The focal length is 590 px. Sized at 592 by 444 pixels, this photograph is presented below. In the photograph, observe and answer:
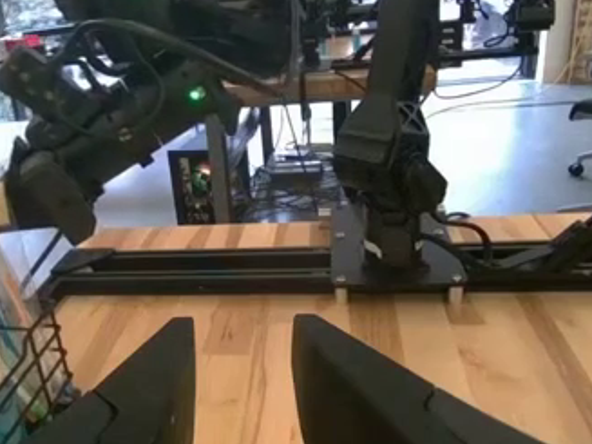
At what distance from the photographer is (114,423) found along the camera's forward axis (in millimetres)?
62

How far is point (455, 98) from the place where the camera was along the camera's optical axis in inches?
162.13

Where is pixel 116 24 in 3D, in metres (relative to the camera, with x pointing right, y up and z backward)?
(-0.111, 0.122, -0.351)

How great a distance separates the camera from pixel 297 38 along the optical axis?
1.396 ft

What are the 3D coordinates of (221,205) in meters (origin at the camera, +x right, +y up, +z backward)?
(-0.287, 0.061, -2.208)

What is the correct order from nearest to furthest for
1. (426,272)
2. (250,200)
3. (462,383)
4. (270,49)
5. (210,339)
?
(270,49) → (462,383) → (210,339) → (426,272) → (250,200)

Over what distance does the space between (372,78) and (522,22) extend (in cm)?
132.4

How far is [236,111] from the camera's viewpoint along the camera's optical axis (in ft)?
1.40

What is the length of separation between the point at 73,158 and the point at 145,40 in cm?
9.0

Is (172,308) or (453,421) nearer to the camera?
(453,421)

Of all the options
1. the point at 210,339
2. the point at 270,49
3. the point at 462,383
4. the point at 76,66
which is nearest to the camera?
the point at 76,66

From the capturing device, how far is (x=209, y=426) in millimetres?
435

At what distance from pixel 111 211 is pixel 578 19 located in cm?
313.1

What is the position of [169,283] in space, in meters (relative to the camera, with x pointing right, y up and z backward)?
(-0.139, -0.067, -0.625)

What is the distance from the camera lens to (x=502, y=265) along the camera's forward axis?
60.4 cm

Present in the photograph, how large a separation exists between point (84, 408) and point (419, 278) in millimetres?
541

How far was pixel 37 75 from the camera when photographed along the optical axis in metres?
0.35

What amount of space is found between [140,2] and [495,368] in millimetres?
381

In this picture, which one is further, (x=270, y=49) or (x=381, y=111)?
(x=381, y=111)

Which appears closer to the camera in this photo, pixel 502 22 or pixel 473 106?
pixel 502 22

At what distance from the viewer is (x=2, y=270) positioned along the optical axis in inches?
15.02

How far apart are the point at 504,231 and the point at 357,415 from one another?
2.231 ft

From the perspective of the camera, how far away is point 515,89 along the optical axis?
417.5cm
